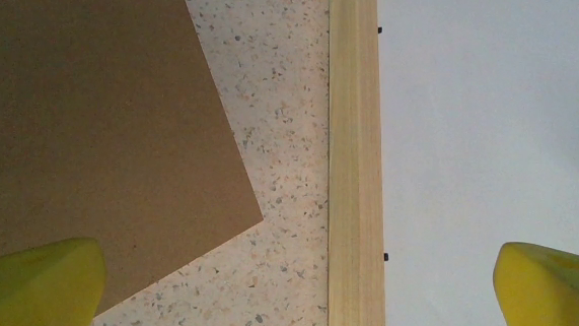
Operator: With 10 centimeters more along my pointing direction, would I still be short of the brown backing board near column 79, row 76? (yes/no)
Robot: No.
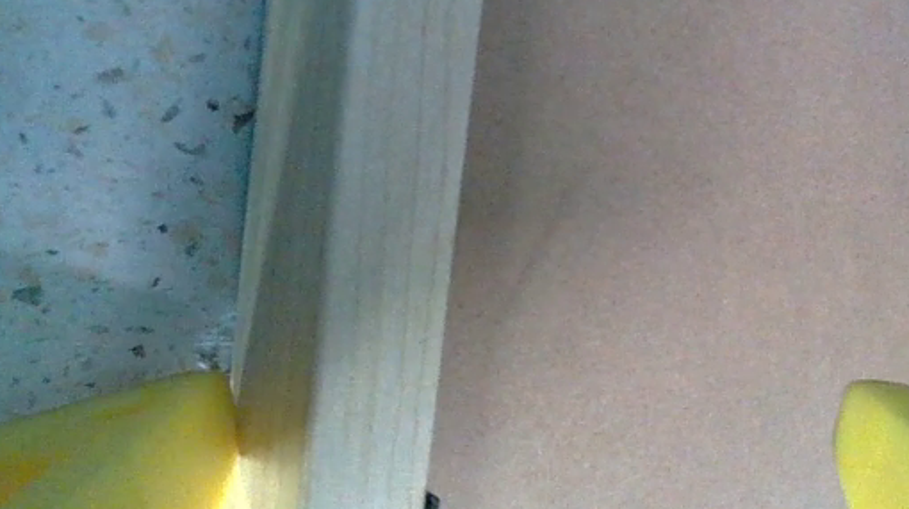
Operator: With 3 centimeters more along my pointing direction, would I still be short of the board near column 756, row 93? (yes/no)
Robot: Yes.
